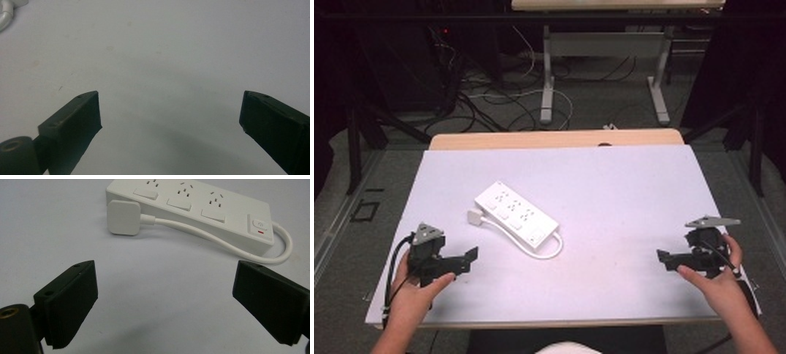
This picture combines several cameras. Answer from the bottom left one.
measured depth of the flat white plug located at (124, 217)	17 centimetres
depth to the button located at (260, 224)	19 centimetres
line length the flat white plug located at (124, 217) to point (45, 280)	10 centimetres
depth of point (214, 204)	21 centimetres
nearest to cam (point (146, 334)|point (62, 302))	point (62, 302)
farthest of point (151, 208) and point (35, 284)	point (151, 208)
camera range to point (45, 280)	15 centimetres
point (162, 284) ↔ the button located at (260, 224) distance	14 centimetres
